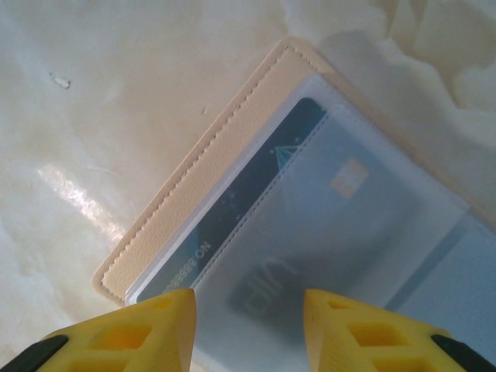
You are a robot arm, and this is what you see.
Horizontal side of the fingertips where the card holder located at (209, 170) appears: left
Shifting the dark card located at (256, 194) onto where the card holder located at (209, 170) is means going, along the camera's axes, 16 mm to the left, 8 mm up and 7 mm forward.
